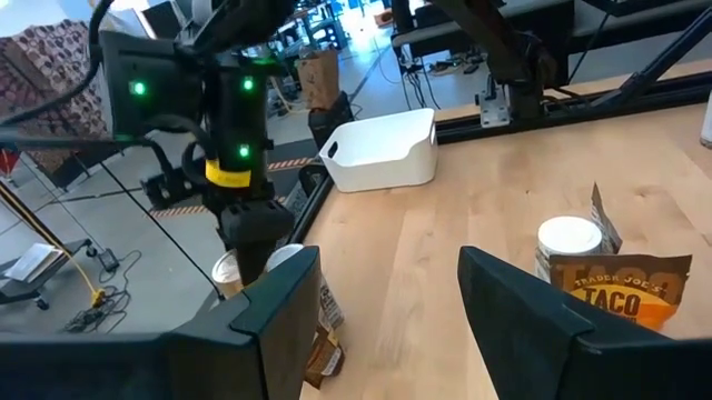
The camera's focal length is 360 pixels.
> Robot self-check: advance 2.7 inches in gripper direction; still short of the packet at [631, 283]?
Yes.
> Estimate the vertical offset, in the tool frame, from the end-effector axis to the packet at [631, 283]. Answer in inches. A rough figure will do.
down: 3
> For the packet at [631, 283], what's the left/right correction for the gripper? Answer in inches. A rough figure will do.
right: 7
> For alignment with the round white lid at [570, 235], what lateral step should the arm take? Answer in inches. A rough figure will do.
right: 6
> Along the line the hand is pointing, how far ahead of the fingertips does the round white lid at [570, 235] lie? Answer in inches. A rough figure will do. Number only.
6
